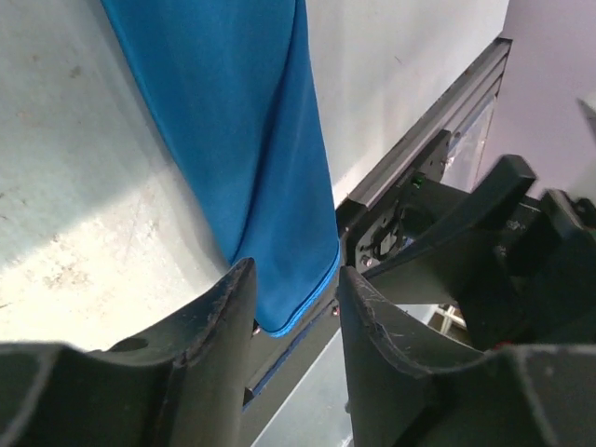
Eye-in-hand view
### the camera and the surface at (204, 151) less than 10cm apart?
No

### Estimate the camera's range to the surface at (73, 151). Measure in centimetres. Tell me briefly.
Seen from the camera, the surface at (73, 151) lies at a depth of 13.2cm.

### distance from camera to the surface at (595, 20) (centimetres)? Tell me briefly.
In camera coordinates, the surface at (595, 20) has a depth of 47.3cm.

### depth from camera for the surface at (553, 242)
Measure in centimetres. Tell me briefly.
The estimated depth of the surface at (553, 242) from the camera is 18.7cm.

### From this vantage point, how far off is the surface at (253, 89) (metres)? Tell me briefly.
In camera coordinates, the surface at (253, 89) has a depth of 0.170m.

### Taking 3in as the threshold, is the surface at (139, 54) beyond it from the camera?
Yes

